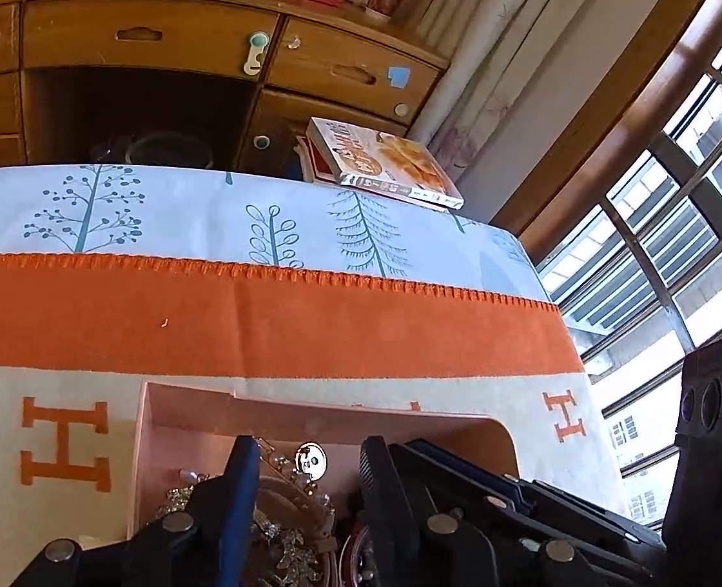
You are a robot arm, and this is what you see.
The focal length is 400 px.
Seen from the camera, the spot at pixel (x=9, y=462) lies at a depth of 111 mm.
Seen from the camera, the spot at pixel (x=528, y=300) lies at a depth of 363 mm.
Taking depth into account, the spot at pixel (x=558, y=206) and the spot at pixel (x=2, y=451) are 846 mm apart.
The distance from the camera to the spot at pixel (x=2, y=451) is 112 mm.
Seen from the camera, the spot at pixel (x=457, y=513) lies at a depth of 109 mm.
